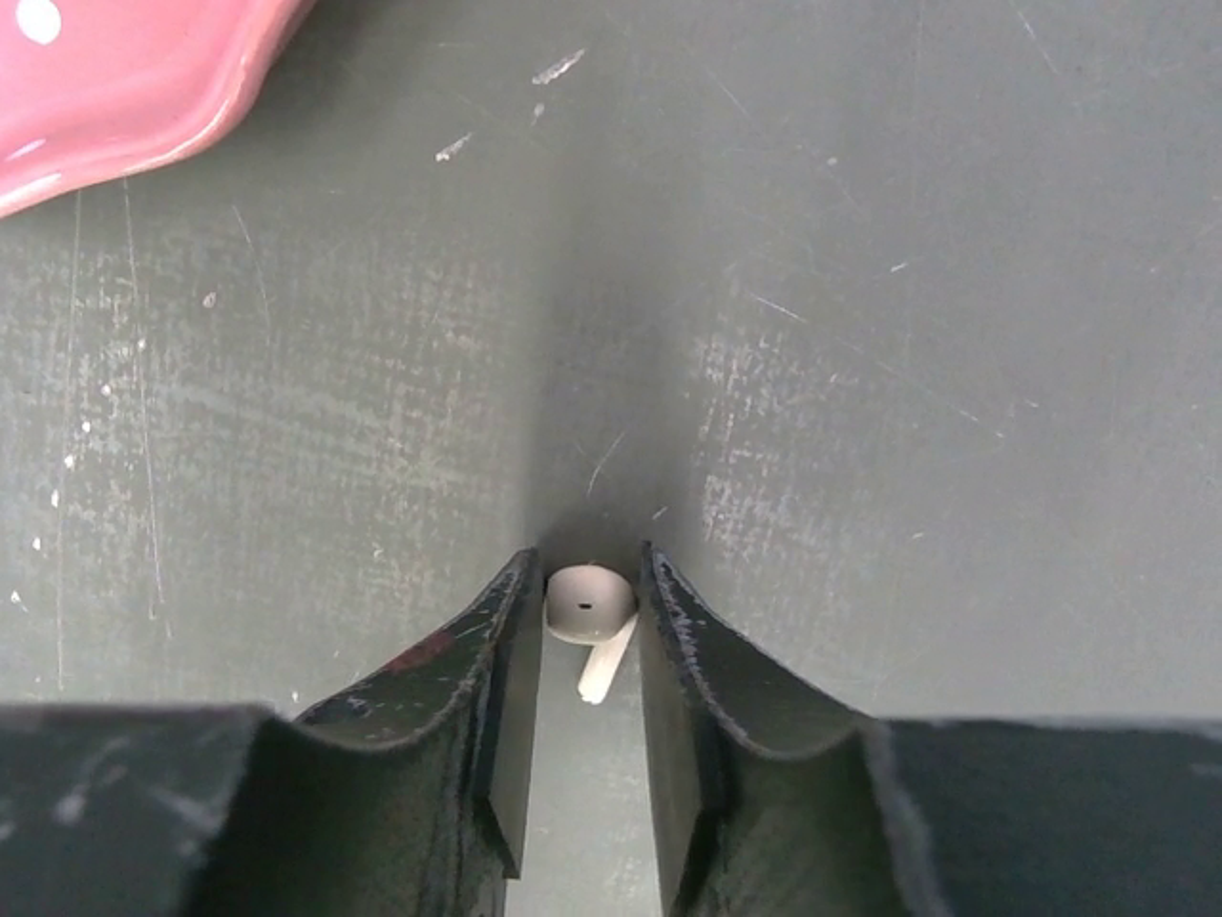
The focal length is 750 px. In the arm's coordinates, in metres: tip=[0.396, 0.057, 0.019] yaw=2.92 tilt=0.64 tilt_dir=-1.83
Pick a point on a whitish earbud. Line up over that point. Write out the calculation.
Whitish earbud: pixel (589, 604)
Going straight down, the gripper lands at: (592, 566)
Error right in the picture ≈ -0.001 m
Error up in the picture ≈ -0.005 m
Picture right, in the arm's axes = (cos(yaw), sin(yaw)) = (cos(2.92), sin(2.92)) = (-0.976, 0.220)
Picture up, in the arm's axes = (-sin(yaw), cos(yaw)) = (-0.220, -0.976)
Move = error right · picture right + error up · picture up = -0.001 · (-0.976, 0.220) + (-0.005) · (-0.220, -0.976) = (0.002, 0.005) m
Target = tip + move = (0.396, 0.057) + (0.002, 0.005) = (0.398, 0.062) m
Distance to move = √(0.002² + 0.005²) = 0.005 m
Lined up before moving (within 0.02 m)? 0.005 < 0.02, so yes
